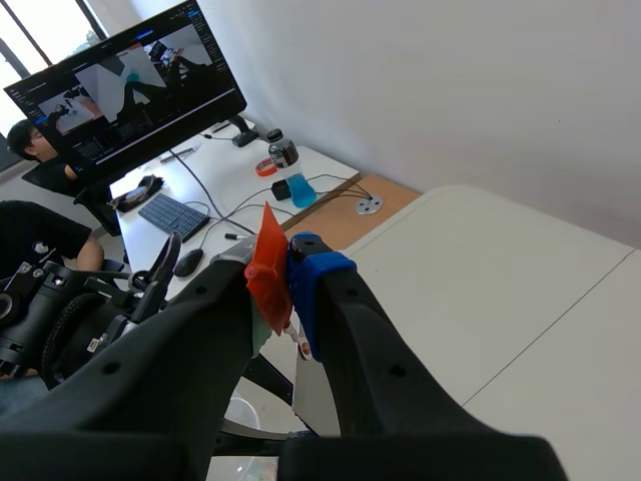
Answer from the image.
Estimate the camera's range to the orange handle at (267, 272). 102 mm.
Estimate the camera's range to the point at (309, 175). 1208 mm.
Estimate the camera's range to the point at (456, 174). 823 mm.
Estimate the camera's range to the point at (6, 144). 2668 mm.
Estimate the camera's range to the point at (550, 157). 607 mm.
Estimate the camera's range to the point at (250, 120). 1767 mm.
